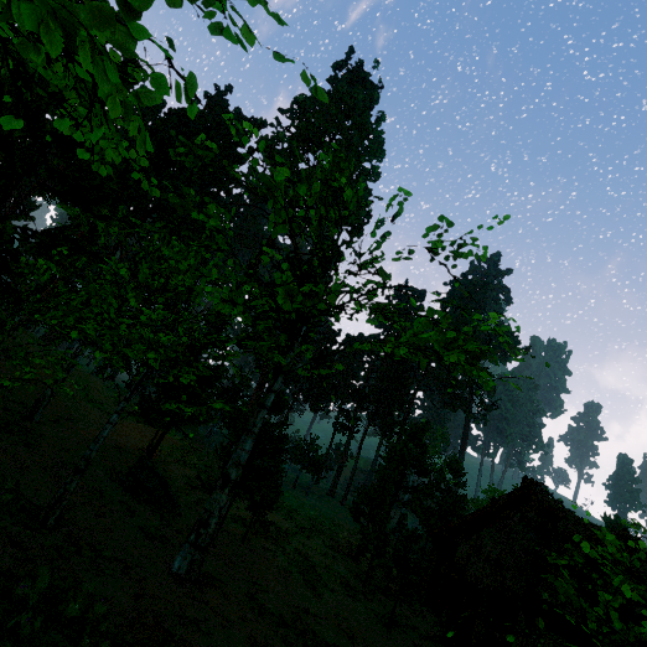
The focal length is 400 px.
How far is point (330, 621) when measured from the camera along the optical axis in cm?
1469

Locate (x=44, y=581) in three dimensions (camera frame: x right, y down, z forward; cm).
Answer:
(-474, 435, 702)

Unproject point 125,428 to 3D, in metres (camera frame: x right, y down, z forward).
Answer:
(-15.20, 7.91, 31.02)

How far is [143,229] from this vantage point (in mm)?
9788

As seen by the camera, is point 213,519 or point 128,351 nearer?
point 128,351

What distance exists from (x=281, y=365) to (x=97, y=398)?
1068 inches

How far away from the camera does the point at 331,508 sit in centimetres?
4843

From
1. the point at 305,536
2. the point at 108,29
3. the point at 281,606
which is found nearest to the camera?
the point at 108,29

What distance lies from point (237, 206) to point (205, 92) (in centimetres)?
2567

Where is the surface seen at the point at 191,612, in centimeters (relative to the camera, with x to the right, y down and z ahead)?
(-289, 629, 917)

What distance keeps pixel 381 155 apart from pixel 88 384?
45639 mm

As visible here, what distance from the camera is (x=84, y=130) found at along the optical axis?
3.78 metres

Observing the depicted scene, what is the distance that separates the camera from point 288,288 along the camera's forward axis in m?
11.1

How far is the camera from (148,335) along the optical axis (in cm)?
817

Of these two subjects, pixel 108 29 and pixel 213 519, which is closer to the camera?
pixel 108 29

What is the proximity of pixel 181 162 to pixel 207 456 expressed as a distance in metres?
31.6

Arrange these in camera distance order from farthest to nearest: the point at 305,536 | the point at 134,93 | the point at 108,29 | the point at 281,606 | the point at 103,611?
the point at 305,536 → the point at 281,606 → the point at 103,611 → the point at 134,93 → the point at 108,29

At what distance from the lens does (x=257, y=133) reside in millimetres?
9922

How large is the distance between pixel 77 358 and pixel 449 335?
18519 mm

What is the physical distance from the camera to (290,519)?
29.9m

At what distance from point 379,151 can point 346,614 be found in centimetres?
5194

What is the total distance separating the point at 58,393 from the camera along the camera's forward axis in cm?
2731

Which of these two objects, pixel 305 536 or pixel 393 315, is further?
pixel 305 536
